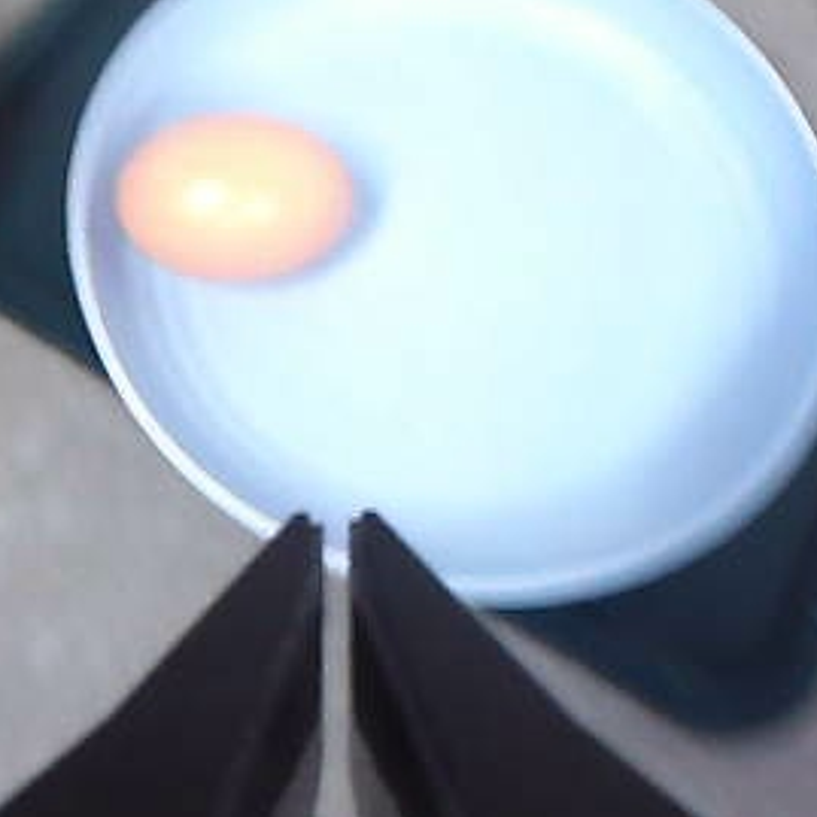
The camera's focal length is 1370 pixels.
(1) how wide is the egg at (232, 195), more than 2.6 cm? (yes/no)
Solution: Yes
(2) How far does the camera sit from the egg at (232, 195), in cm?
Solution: Around 33.9 cm
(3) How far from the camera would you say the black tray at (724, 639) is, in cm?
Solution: Around 33.6 cm
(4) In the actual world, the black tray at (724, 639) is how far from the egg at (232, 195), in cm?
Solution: Around 16.2 cm
